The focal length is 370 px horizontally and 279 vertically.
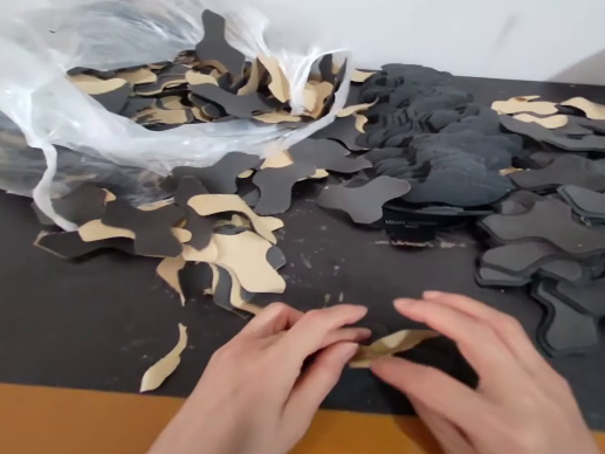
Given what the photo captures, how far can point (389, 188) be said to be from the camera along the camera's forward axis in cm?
33.1

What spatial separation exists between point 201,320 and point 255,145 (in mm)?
220

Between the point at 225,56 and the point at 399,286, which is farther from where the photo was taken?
the point at 225,56

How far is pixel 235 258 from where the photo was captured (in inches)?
12.22

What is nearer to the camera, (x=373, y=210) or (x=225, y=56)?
(x=373, y=210)

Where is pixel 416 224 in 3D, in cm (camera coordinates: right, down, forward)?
(10.7, -0.4, 34.4)

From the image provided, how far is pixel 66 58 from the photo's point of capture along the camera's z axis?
27.9cm

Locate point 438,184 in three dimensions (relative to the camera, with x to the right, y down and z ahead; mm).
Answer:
(127, -53, 331)

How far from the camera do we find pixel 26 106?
27.1 centimetres

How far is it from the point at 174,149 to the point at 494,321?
292mm

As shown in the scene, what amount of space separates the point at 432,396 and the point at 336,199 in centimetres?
20.7

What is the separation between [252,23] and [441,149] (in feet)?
0.89

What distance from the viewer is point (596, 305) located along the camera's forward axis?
0.27 meters

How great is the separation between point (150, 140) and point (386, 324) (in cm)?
26.5

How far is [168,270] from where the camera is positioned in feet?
1.04

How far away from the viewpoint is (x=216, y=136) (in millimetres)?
354

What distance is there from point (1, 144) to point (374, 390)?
0.36 m

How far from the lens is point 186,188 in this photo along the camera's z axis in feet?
1.13

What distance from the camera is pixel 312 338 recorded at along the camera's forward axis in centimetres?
23.2

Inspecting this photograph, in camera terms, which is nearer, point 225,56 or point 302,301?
point 302,301

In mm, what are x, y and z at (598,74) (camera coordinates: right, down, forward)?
(453, -305, 472)
